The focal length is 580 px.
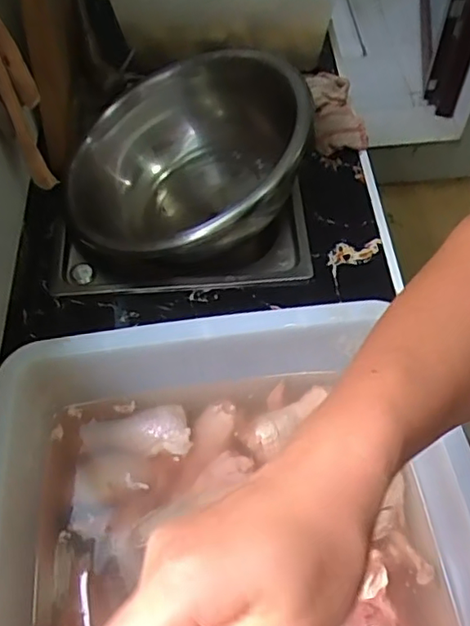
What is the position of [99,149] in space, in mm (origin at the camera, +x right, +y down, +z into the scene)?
(-192, -230, 835)

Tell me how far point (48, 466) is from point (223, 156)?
0.588 metres

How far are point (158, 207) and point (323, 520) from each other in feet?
2.499

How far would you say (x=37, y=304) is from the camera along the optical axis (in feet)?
2.332

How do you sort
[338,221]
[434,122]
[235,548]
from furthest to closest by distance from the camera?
[434,122] > [338,221] > [235,548]

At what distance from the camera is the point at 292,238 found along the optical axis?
791 mm

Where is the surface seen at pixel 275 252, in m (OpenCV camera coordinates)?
(0.054, -0.080, 0.788)

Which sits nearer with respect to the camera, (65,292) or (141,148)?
(65,292)

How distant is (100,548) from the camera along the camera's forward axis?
0.499m

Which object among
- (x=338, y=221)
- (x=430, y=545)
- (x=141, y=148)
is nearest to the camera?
(x=430, y=545)

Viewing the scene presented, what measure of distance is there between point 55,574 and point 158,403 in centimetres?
18.5

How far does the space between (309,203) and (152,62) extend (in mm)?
423

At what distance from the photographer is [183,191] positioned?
0.921 metres

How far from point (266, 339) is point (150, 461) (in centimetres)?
16.2

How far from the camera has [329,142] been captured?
0.856 meters

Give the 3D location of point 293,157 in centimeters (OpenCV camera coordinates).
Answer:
(6.9, -18.6, 71.6)

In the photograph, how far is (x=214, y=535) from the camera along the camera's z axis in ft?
0.692

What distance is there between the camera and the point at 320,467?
233 millimetres

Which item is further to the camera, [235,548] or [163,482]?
[163,482]

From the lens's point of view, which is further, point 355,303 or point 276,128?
point 276,128

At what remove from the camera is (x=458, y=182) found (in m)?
1.783

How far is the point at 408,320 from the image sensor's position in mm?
311

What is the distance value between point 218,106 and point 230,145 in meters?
0.077
